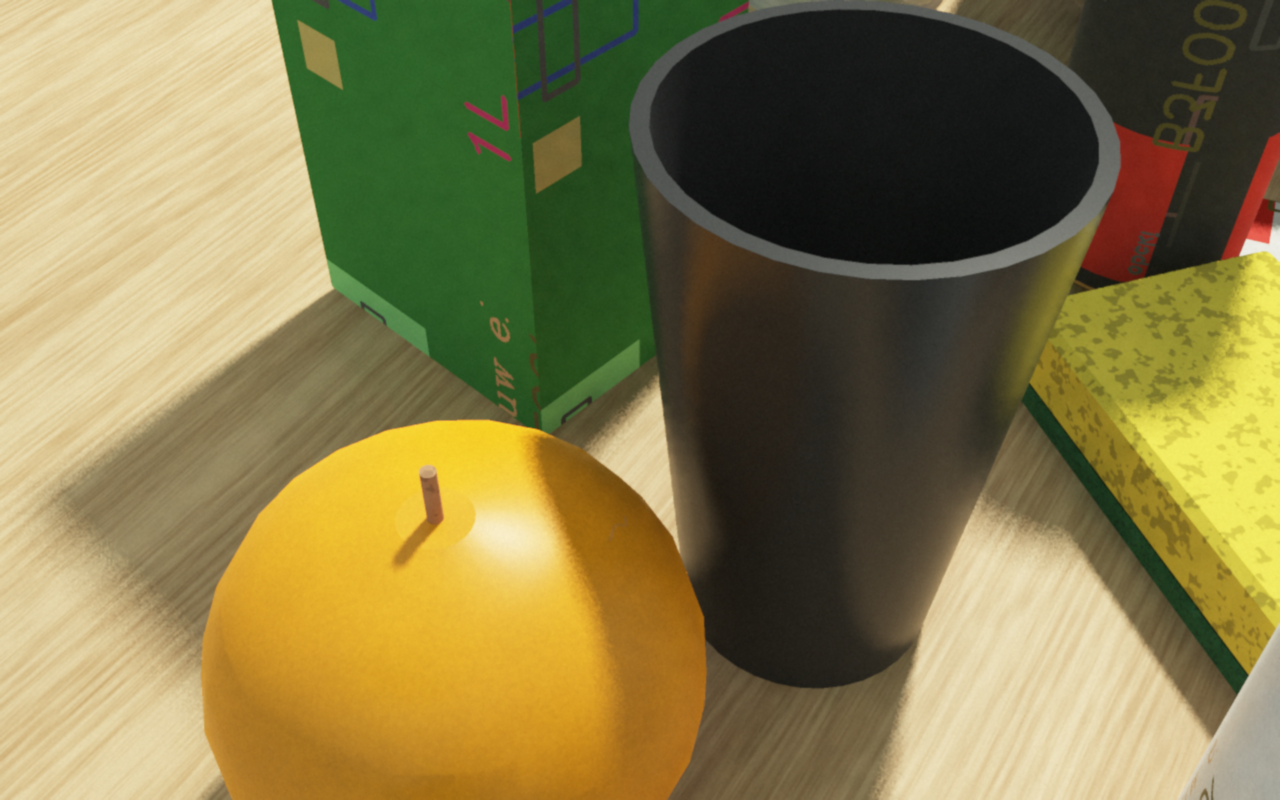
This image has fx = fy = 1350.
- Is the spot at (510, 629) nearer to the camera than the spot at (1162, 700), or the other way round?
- the spot at (510, 629)
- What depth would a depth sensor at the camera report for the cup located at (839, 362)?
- 7 inches
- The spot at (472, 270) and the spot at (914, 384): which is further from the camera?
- the spot at (472, 270)
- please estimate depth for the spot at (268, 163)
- 15 inches
